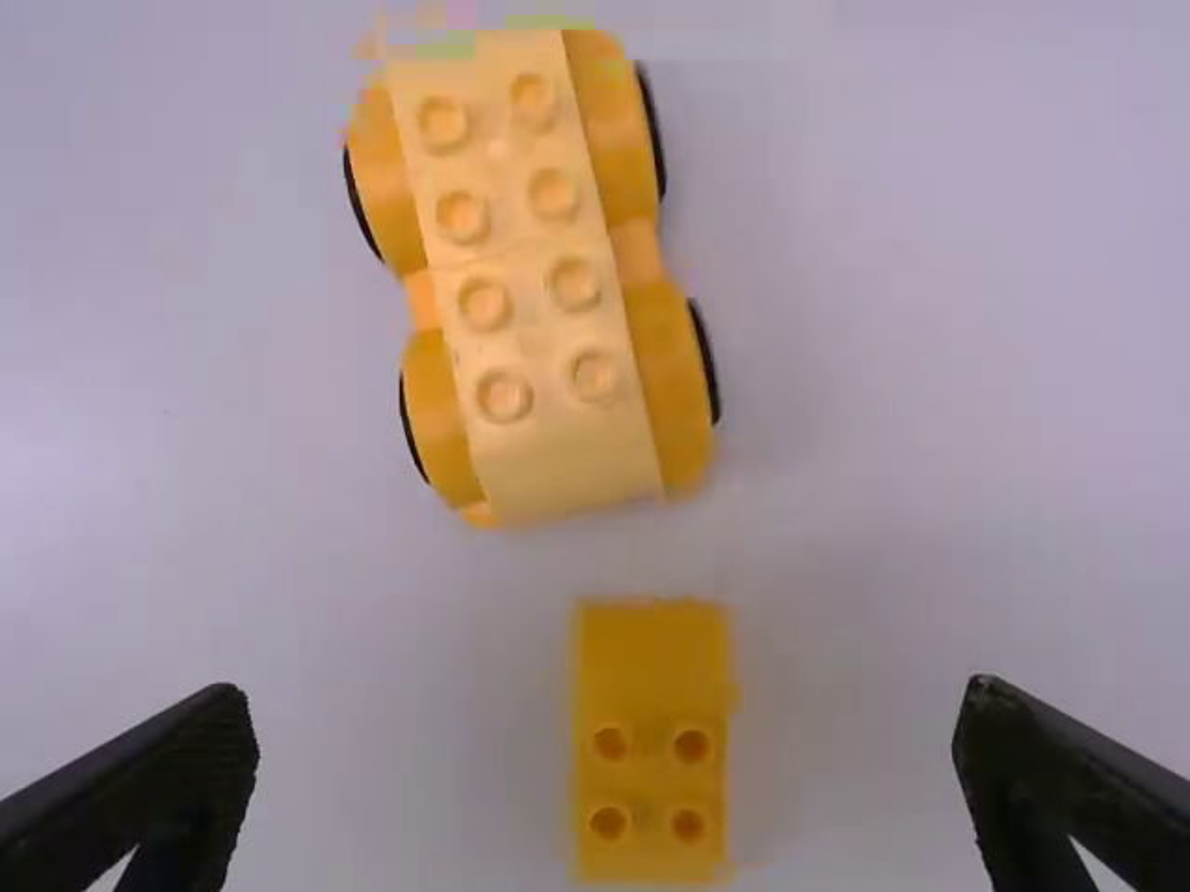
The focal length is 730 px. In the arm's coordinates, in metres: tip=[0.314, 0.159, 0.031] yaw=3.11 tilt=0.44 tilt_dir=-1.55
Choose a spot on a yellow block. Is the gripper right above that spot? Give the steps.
Yellow block: pixel (655, 682)
Where the gripper would land: (610, 612)
Gap right in the picture ≈ 0.008 m
Gap up in the picture ≈ -0.011 m
Picture right, in the arm's axes = (cos(yaw), sin(yaw)) = (cos(3.11), sin(3.11)) = (-1.000, 0.032)
Picture up, in the arm's axes = (-sin(yaw), cos(yaw)) = (-0.032, -1.000)
Move = gap right × picture right + gap up × picture up = 0.008 × (-1.000, 0.032) + (-0.011) × (-0.032, -1.000) = (-0.008, 0.011) m
Target = tip + move = (0.314, 0.159) + (-0.008, 0.011) = (0.306, 0.170) m
Length of the move = √((-0.008)² + 0.011²) = 0.014 m
Lined up (within 0.02 m)? 0.014 < 0.02, so yes
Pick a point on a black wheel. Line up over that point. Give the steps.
Black wheel: pixel (659, 149)
Where the gripper would land: (610, 612)
Gap right in the picture ≈ 0.011 m
Gap up in the picture ≈ 0.095 m
Picture right, in the arm's axes = (cos(yaw), sin(yaw)) = (cos(3.11), sin(3.11)) = (-1.000, 0.032)
Picture up, in the arm's axes = (-sin(yaw), cos(yaw)) = (-0.032, -1.000)
Move = gap right × picture right + gap up × picture up = 0.011 × (-1.000, 0.032) + 0.095 × (-0.032, -1.000) = (-0.014, -0.095) m
Target = tip + move = (0.314, 0.159) + (-0.014, -0.095) = (0.300, 0.064) m
Length of the move = √((-0.014)² + (-0.095)²) = 0.096 m
Already lined up (within 0.02 m)? 0.096 ≥ 0.02, so no
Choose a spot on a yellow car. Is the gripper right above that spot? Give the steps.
Yellow car: pixel (506, 166)
Where the gripper would land: (610, 612)
Gap right in the picture ≈ -0.017 m
Gap up in the picture ≈ 0.085 m
Picture right, in the arm's axes = (cos(yaw), sin(yaw)) = (cos(3.11), sin(3.11)) = (-1.000, 0.032)
Picture up, in the arm's axes = (-sin(yaw), cos(yaw)) = (-0.032, -1.000)
Move = gap right × picture right + gap up × picture up = -0.017 × (-1.000, 0.032) + 0.085 × (-0.032, -1.000) = (0.014, -0.086) m
Target = tip + move = (0.314, 0.159) + (0.014, -0.086) = (0.328, 0.073) m
Length of the move = √(0.014² + (-0.086)²) = 0.087 m
Lined up (within 0.02 m)? 0.087 ≥ 0.02, so no
